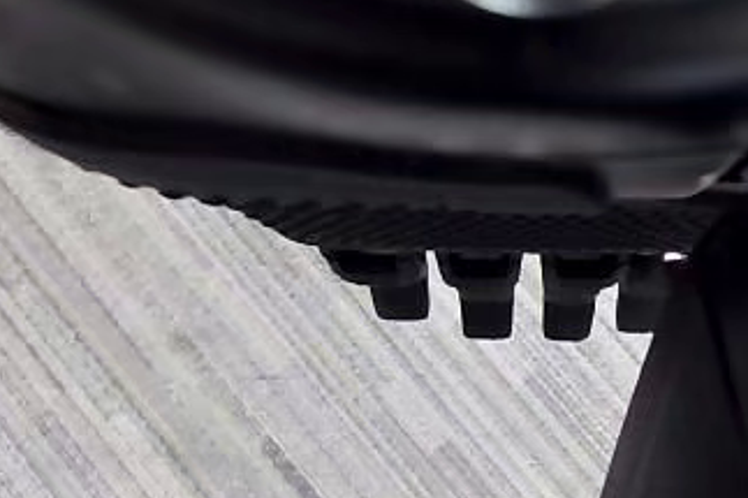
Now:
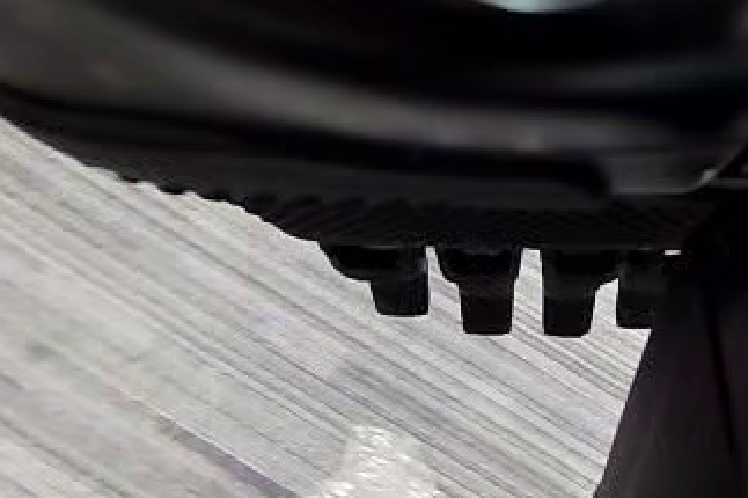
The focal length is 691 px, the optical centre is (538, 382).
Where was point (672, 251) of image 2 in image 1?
on the gripper
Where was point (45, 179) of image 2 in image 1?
hidden
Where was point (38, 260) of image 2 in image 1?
[210, 265]
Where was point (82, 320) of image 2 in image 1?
[231, 331]
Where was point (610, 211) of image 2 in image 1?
on the gripper
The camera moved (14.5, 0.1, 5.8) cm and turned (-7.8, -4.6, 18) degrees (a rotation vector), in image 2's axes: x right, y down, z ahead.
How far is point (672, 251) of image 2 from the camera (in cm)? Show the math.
Match in image 1: it moves with the camera, so can't triangulate
Depth by eye ~ 7.1 cm
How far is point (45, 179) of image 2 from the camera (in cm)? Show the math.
Match in image 1: hidden, so can't triangulate
Depth by eye ~ 61.3 cm
